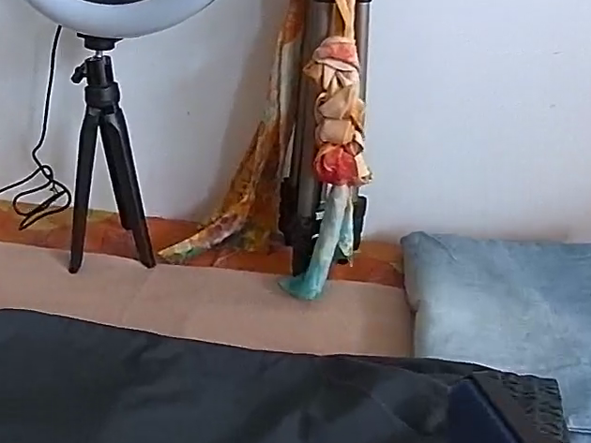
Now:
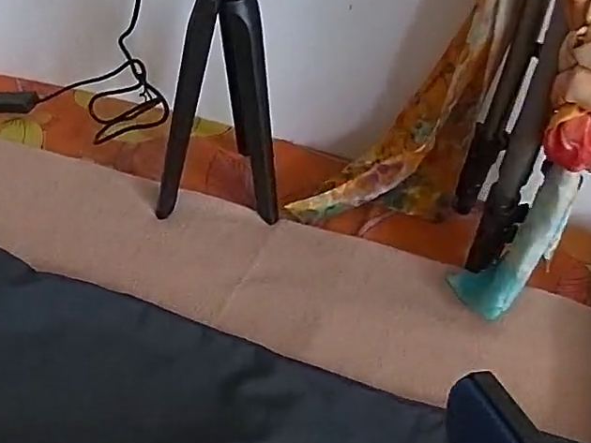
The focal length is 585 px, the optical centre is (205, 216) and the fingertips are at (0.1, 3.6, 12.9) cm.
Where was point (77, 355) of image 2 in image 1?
[28, 351]
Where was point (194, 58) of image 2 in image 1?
[86, 154]
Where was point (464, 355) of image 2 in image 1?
[294, 323]
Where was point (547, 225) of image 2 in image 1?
[333, 226]
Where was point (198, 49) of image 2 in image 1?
[88, 148]
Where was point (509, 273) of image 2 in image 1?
[315, 265]
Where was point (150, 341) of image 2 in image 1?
[76, 338]
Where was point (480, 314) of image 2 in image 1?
[302, 297]
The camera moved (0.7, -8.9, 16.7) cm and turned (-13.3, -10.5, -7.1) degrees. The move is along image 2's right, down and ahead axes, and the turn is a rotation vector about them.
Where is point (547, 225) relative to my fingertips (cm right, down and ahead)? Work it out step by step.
Match in image 1: (333, 226)
Lens distortion: large, but it mostly cancels out here
Corrected for the turn = (333, 226) rotated by (13.3, 10.5, 7.1) degrees = (462, 109)
Shift in y = 109 - 225 = -116 px
Pixels from centre = 109 - 216 = -107 px
Depth = (focal length * move down - pixels from centre * move ahead) / shift = (585 * (-8.9) - (-107) * 16.7) / (-116) = (-5206.5 - (-1786.9)) / (-116) = -3419.6 / (-116) = 29.5 cm
Right of the camera: about 19.7 cm
Down from the camera: about 0.5 cm
Offset = (right, down, depth) - fingertips = (19.7, 0.5, 29.5) - (0.1, 3.6, 12.9) = (19.6, -3.1, 16.6) cm
Would closing now pinch that exact spot? no
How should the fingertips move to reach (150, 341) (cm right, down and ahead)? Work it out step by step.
Match in image 1: (76, 338)
Lens distortion: small
Corrected for the turn = (76, 338) rotated by (13.3, 10.5, 7.1) degrees = (182, 190)
Shift in y = 190 - 341 = -151 px
Pixels from centre = 190 - 216 = -26 px
Depth = (focal length * move down - pixels from centre * move ahead) / shift = (585 * (-8.9) - (-26) * 16.7) / (-151) = (-5206.5 - (-434.2)) / (-151) = -4772.3 / (-151) = 31.6 cm
Right of the camera: about -3.1 cm
Down from the camera: about 6.9 cm
Offset = (right, down, depth) - fingertips = (-3.1, 6.9, 31.6) - (0.1, 3.6, 12.9) = (-3.2, 3.3, 18.7) cm
Would closing now pinch that exact spot? no
